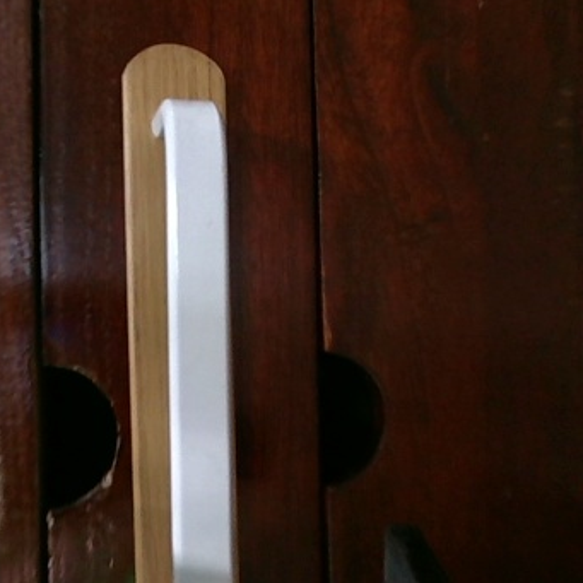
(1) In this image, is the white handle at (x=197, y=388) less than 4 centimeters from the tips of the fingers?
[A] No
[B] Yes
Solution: [B] Yes
